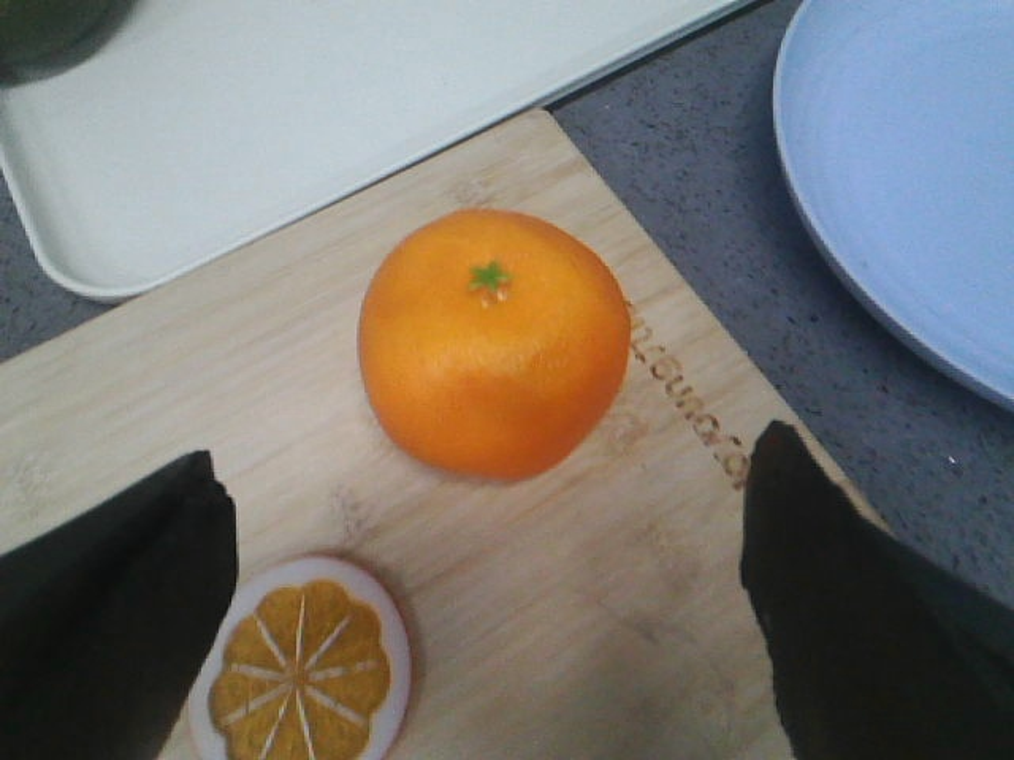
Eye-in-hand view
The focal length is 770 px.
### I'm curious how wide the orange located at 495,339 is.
Approx. 7.2 centimeters

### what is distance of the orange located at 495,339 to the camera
Approx. 18.9 centimeters

